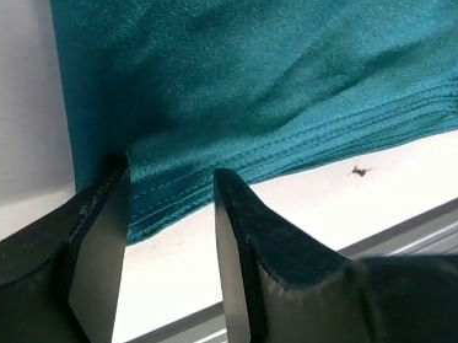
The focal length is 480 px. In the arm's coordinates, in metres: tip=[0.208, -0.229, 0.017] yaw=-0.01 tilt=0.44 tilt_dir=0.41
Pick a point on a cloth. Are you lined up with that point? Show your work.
Cloth: pixel (268, 16)
Going straight down, the gripper lands at: (159, 156)
Offset right in the picture ≈ 0.035 m
Offset up in the picture ≈ 0.043 m
Picture right, in the arm's axes = (cos(yaw), sin(yaw)) = (cos(-0.01), sin(-0.01)) = (1.000, -0.010)
Picture up, in the arm's axes = (-sin(yaw), cos(yaw)) = (0.010, 1.000)
Move = offset right * picture right + offset up * picture up = 0.035 * (1.000, -0.010) + 0.043 * (0.010, 1.000) = (0.035, 0.043) m
Goal = tip + move = (0.208, -0.229) + (0.035, 0.043) = (0.243, -0.186) m
Distance to move = sqrt(0.035^2 + 0.043^2) = 0.055 m
Lined up (within 0.02 m)? 0.055 >= 0.02, so no
